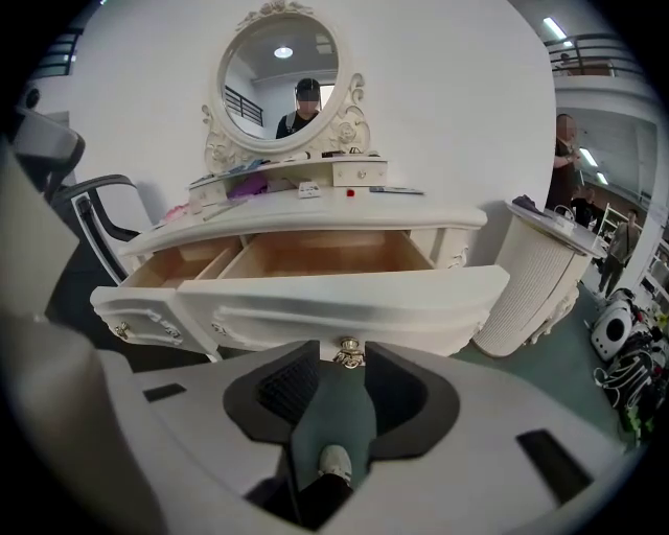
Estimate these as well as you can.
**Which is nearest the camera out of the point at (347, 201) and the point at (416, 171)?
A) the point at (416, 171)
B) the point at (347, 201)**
B) the point at (347, 201)

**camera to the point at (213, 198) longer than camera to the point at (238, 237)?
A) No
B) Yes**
B) Yes

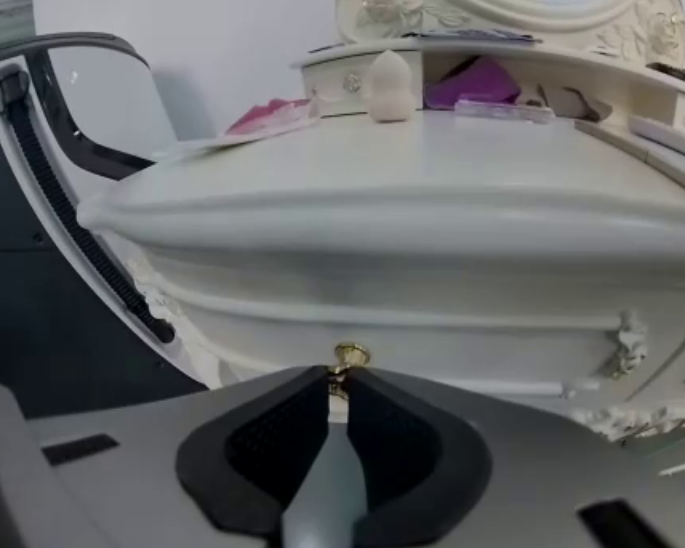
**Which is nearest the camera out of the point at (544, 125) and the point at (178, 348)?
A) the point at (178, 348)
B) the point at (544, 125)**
B) the point at (544, 125)

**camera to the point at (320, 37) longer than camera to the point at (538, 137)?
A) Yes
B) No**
A) Yes

